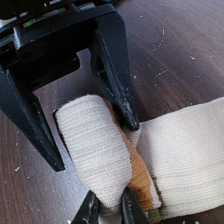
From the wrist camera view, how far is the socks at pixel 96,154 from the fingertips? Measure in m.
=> 0.034 m
